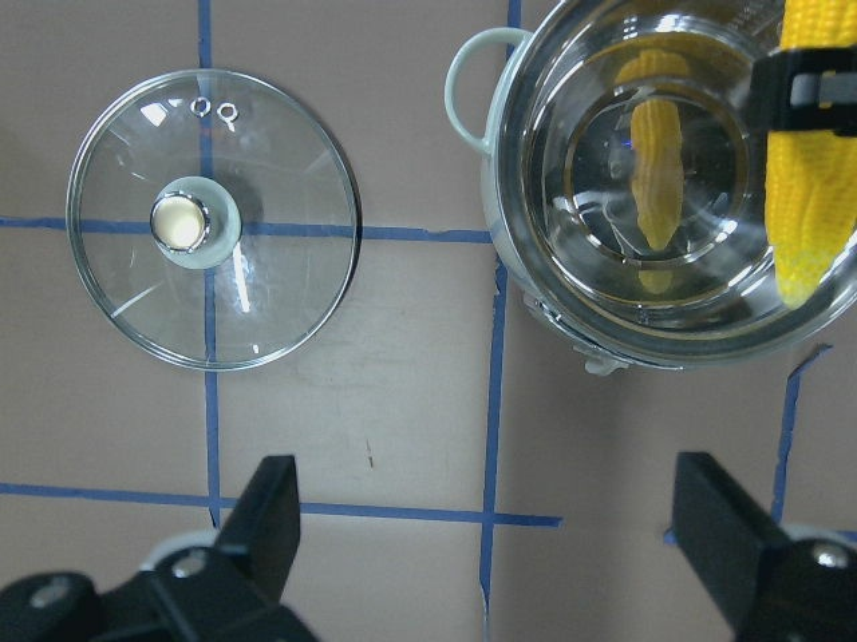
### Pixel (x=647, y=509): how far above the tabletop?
0 millimeters.

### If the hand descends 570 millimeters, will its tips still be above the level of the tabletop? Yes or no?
No.

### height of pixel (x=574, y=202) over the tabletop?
50 millimeters.

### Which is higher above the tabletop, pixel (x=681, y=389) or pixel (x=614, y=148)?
Pixel (x=614, y=148).

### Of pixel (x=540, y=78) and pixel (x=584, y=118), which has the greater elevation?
Pixel (x=540, y=78).

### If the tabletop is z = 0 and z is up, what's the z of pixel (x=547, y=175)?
70 millimeters.

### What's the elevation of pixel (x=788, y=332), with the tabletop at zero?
131 millimeters.

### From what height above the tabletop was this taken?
504 millimeters.

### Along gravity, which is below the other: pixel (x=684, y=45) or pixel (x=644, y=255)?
Pixel (x=644, y=255).

